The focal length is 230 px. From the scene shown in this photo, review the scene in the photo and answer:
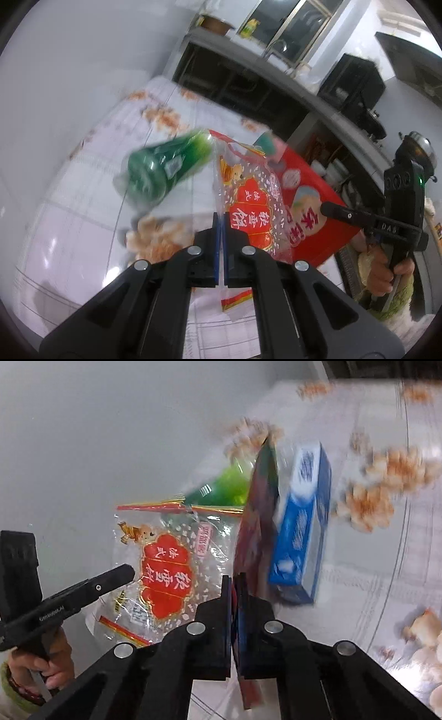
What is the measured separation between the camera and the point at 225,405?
0.514m

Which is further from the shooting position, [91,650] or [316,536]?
[91,650]

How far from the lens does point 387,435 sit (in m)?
0.269

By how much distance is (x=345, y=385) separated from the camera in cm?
42.3

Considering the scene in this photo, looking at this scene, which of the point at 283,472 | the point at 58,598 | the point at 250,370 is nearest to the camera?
the point at 58,598

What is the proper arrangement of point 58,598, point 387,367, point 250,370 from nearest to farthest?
point 58,598
point 250,370
point 387,367

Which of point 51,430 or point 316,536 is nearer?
point 316,536

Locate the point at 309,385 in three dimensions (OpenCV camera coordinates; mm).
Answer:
(237, -418, 496)

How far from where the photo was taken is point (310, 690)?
50 millimetres

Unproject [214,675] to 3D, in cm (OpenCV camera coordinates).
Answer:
(-0.3, 4.5, 6.9)

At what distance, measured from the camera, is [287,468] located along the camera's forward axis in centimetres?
33.4

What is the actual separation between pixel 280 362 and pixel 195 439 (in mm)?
505

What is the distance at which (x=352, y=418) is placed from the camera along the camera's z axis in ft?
1.093

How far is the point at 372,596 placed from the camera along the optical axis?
0.175 meters

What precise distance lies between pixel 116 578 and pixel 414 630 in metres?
0.265

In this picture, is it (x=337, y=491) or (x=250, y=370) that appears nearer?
(x=337, y=491)

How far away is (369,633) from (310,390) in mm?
565

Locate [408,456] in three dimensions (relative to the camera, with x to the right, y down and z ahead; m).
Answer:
(0.256, -0.112, 0.228)

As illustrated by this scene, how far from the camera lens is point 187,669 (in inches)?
2.59

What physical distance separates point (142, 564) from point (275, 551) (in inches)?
4.70

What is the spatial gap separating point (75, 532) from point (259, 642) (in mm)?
381

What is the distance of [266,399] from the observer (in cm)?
52.8

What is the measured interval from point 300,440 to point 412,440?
0.196 metres
